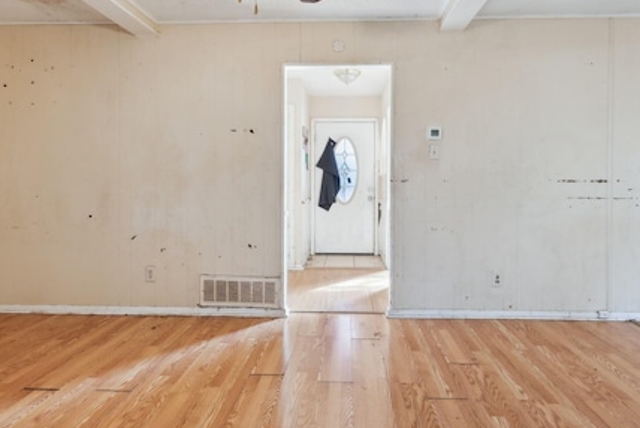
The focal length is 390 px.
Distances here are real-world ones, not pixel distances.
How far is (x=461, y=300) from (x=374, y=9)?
2.38 meters

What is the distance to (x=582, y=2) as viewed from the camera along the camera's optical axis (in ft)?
8.83

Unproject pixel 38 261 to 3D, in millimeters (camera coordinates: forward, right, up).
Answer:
(3381, -2354, -382)

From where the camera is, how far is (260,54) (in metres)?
3.15

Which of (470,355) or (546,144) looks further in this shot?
(546,144)

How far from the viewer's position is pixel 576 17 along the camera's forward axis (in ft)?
9.56

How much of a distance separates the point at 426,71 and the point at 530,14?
0.90 metres

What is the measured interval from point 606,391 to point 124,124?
3744 mm

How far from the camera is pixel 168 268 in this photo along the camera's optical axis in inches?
131

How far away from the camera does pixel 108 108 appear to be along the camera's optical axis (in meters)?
3.26

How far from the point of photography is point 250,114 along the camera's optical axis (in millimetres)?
3199

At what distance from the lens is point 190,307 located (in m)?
3.31

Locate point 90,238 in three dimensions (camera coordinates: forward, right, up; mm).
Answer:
(3344, -1910, -194)

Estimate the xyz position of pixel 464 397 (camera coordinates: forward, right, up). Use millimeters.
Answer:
(2010, 739, -925)

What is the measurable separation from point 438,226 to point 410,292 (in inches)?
22.9

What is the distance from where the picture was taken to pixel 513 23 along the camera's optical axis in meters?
2.98

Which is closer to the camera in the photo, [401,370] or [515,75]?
[401,370]

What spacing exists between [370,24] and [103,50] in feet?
7.25

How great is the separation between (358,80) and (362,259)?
2.50 metres

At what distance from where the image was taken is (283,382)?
2187 millimetres

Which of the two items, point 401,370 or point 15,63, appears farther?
point 15,63
